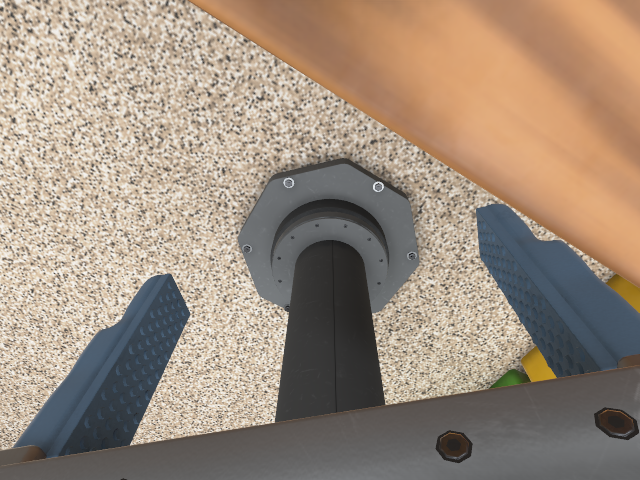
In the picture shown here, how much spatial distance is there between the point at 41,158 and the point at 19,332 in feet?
1.981

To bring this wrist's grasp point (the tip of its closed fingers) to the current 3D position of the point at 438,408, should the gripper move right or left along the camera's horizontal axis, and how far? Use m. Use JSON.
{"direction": "right", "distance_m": 0.017}

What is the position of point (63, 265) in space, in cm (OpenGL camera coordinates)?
(-72.3, -7.2, -118.7)

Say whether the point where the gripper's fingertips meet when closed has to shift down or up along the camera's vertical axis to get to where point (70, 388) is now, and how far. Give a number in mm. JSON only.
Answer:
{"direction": "down", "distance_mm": 30}

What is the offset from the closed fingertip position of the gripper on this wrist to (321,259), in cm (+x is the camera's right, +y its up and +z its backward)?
(0.2, -3.3, -74.8)

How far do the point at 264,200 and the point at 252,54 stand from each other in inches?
12.97

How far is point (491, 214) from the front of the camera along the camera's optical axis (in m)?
0.136

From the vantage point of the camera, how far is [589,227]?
24.7 cm

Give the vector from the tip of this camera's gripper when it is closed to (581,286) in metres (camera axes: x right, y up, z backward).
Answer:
(0.059, -0.002, 0.058)

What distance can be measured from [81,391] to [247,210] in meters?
1.007

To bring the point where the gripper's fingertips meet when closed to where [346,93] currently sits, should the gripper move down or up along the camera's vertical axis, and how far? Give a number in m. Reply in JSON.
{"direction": "up", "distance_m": 0.084}

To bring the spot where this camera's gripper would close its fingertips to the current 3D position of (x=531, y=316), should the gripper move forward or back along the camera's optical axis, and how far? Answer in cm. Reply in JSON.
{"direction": "back", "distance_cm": 4.5}

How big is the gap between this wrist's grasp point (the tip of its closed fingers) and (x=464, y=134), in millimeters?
121

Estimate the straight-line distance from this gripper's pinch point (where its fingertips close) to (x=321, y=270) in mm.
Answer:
711

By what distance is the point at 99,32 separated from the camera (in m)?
0.908

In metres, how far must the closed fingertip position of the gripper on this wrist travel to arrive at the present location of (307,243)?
0.829

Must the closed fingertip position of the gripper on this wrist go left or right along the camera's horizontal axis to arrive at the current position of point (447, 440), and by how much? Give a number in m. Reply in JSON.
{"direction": "right", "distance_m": 0.017}

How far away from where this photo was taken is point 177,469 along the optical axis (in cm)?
6.5

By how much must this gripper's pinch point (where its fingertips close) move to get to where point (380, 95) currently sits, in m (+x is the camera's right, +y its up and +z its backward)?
(0.030, 0.083, -0.060)

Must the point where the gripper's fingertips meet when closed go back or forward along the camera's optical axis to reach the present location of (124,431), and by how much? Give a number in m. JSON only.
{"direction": "back", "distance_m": 0.041}
